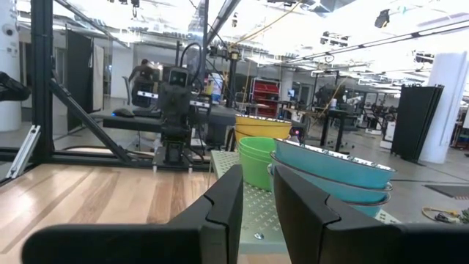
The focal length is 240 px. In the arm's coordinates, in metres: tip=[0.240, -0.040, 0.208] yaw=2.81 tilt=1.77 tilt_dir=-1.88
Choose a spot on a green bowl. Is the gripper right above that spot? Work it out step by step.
Green bowl: at (254, 166)
Going straight down, the gripper lands: below the picture
Offset right in the picture ≈ 0.027 m
Offset up in the picture ≈ 0.220 m
Picture right, in the arm's axes = (cos(yaw), sin(yaw)) = (cos(2.81), sin(2.81)) = (-0.946, 0.326)
Picture up, in the arm's axes = (-sin(yaw), cos(yaw)) = (-0.326, -0.946)
Move = offset right · picture right + offset up · picture up = 0.027 · (-0.946, 0.326) + 0.220 · (-0.326, -0.946) = (-0.097, -0.199) m
Target = tip + move = (0.240, -0.040) + (-0.097, -0.199) = (0.143, -0.239) m
Distance to move = √((-0.097)² + (-0.199)²) = 0.221 m
Lined up (within 0.02 m)? 0.221 ≥ 0.02, so no
